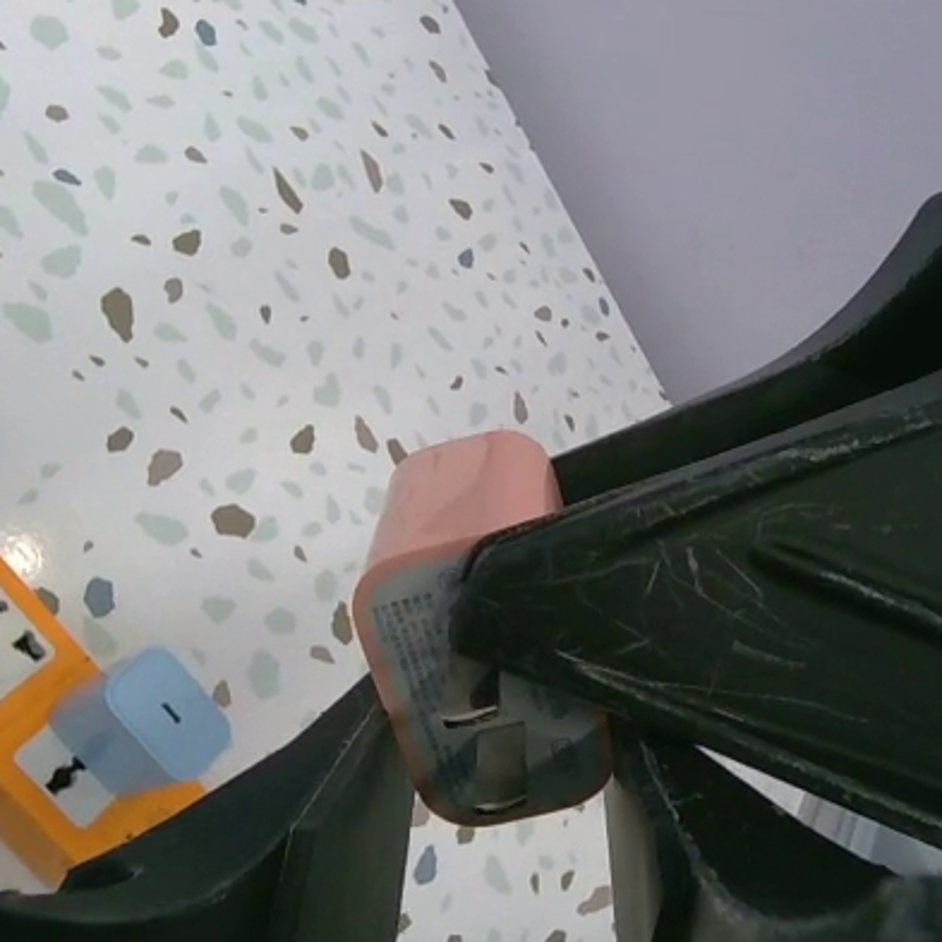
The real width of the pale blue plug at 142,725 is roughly 47 millimetres.
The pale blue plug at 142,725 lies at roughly 287 millimetres from the camera.
